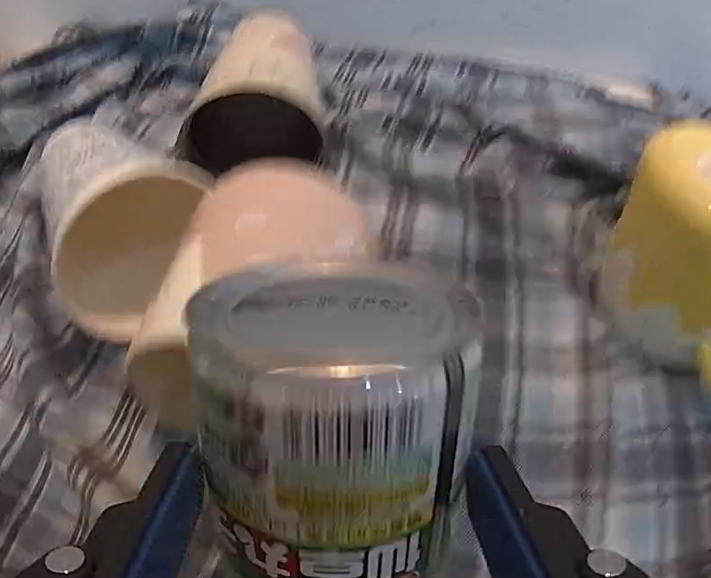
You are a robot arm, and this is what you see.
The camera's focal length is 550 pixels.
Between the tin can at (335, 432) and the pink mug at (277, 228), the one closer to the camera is the tin can.
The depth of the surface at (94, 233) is 0.209 m.
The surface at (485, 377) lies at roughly 0.237 m from the camera.
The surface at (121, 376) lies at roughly 0.240 m from the camera.
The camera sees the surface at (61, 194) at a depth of 0.223 m.
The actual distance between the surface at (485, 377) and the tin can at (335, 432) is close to 0.160 m.
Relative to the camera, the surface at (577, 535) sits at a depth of 0.082 m.
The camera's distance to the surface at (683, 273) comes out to 0.202 m.
